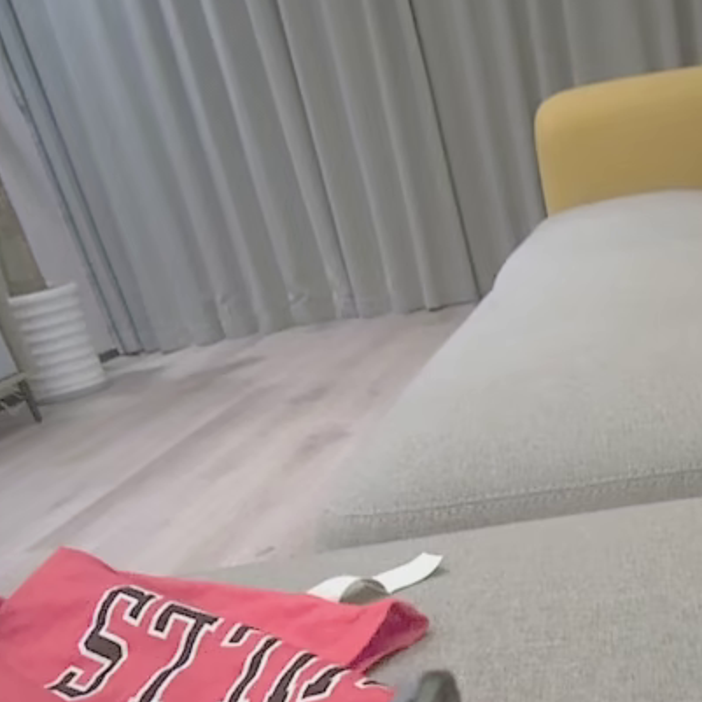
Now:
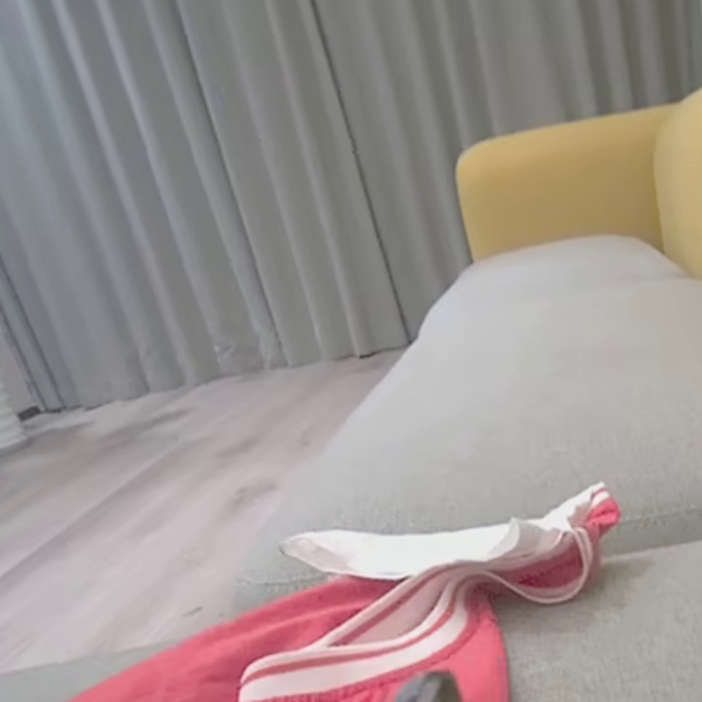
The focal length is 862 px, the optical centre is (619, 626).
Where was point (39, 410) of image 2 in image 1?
[118, 352]
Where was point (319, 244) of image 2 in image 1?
[394, 194]
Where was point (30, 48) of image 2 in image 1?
out of view
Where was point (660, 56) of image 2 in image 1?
out of view
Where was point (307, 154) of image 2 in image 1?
[386, 103]
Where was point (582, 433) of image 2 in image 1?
[666, 378]
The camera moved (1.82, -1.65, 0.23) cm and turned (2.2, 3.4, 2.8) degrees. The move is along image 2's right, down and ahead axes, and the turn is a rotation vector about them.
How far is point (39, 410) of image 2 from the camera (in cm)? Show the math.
In image 1: (118, 352)
Lens distortion: too large to triangulate
Estimated depth ≈ 364.6 cm
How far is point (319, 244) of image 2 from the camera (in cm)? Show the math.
In image 1: (394, 194)
Lens distortion: small
With the camera's turn undone = (394, 194) rotated by (-2.2, -3.4, -2.8) degrees = (323, 240)
Parallax in x = 323 - 319 = 4 px, too small to triangulate
Estimated depth ≈ 345.6 cm
